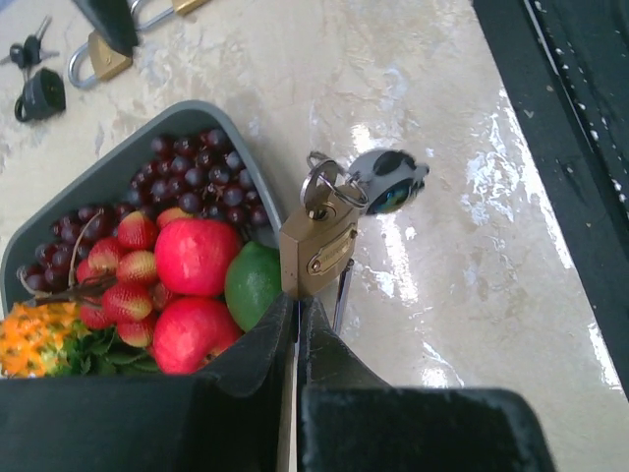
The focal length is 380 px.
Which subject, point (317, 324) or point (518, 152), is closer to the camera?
point (317, 324)

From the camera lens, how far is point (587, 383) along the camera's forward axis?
272 mm

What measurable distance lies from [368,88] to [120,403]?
1.175 feet

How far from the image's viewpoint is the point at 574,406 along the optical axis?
0.899 feet

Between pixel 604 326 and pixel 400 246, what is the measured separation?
15.8cm

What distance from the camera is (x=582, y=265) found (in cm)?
27.9

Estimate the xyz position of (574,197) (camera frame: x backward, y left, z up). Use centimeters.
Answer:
(-28.7, -19.2, 3.2)

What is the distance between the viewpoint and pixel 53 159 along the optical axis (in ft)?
1.685

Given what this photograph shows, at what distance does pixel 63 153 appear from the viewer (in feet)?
1.661

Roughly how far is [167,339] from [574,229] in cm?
33.4

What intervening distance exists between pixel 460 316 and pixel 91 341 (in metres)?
0.351

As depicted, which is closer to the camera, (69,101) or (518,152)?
(518,152)

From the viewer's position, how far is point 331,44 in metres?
0.369

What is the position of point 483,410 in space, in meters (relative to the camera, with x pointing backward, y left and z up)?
(-0.033, -0.014, -0.015)

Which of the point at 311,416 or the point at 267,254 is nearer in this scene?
the point at 311,416

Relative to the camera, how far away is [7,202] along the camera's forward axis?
1.787 feet

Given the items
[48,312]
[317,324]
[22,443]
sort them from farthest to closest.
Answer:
[48,312] → [317,324] → [22,443]

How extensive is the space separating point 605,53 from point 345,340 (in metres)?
0.301

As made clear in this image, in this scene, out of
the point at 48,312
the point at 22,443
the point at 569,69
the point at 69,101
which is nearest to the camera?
the point at 22,443

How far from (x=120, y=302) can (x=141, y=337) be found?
5.4 cm

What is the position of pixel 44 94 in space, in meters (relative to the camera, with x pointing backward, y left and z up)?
(-0.489, 0.356, 0.186)

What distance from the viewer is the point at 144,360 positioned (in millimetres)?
372

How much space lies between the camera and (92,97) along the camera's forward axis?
49.2 centimetres
